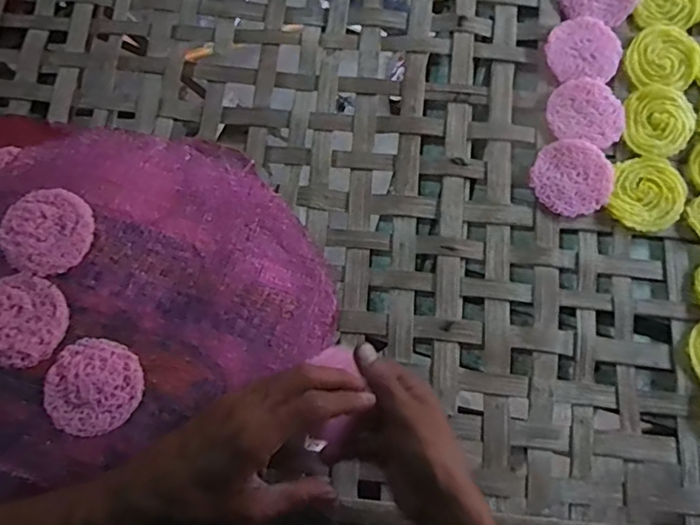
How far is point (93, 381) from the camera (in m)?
0.471
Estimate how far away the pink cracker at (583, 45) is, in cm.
58.9
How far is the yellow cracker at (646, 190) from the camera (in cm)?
54.8
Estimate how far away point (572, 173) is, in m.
0.549
